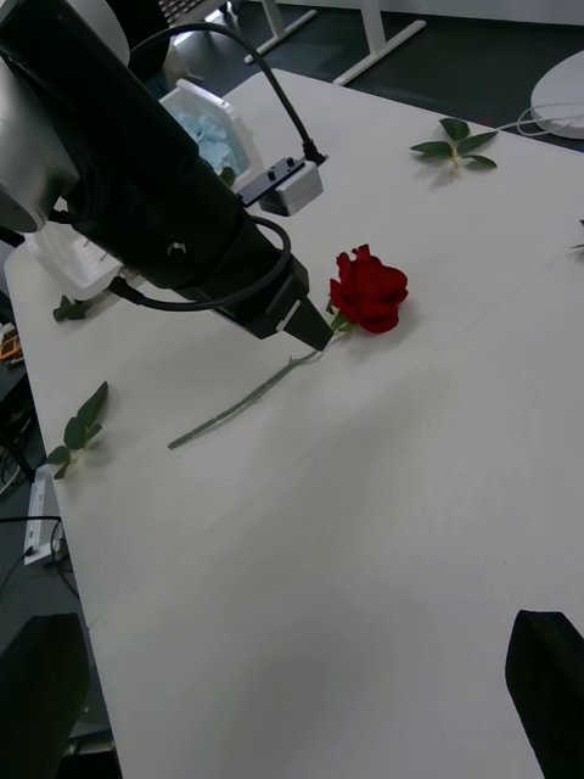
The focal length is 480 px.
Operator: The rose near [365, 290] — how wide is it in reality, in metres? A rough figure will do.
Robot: I'd say 0.08 metres.
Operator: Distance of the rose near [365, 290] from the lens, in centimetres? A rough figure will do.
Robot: It's about 48 centimetres away.
